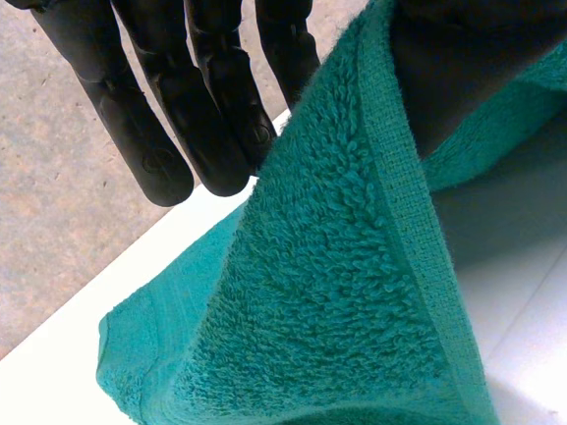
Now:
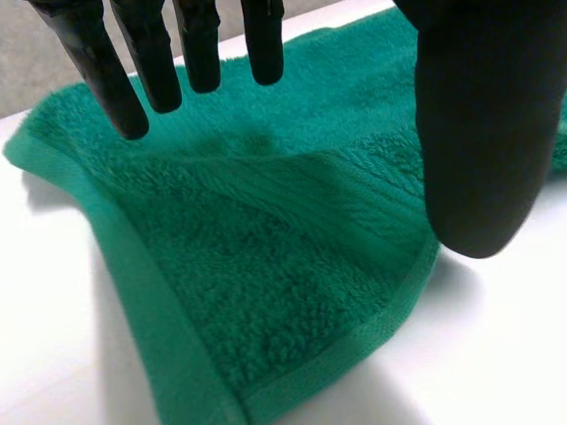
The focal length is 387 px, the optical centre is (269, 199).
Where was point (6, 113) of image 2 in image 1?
[86, 280]
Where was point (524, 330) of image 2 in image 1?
out of view
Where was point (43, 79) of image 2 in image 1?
[108, 239]
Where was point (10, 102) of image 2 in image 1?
[86, 270]
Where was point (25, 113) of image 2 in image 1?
[102, 275]
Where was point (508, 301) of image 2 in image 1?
out of view
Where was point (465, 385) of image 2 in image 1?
out of view
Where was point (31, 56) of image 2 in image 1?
[94, 224]
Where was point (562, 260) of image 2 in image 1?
out of view
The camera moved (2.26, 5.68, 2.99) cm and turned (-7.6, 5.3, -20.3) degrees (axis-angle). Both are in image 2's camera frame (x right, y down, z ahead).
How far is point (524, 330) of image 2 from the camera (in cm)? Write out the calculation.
Match in image 1: out of view, so can't triangulate
Depth: about 22.3 cm
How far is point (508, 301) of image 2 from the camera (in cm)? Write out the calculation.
Match in image 1: out of view, so can't triangulate
Depth: about 23.7 cm
